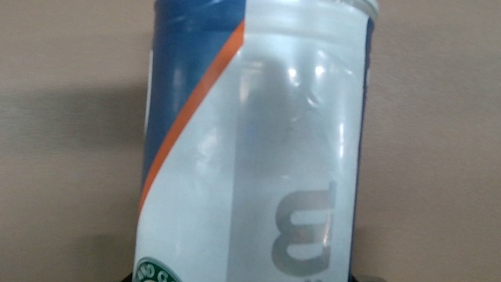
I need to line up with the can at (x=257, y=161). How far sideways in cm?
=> 0.7 centimetres right.
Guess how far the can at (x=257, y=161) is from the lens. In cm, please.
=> 8.5 centimetres.
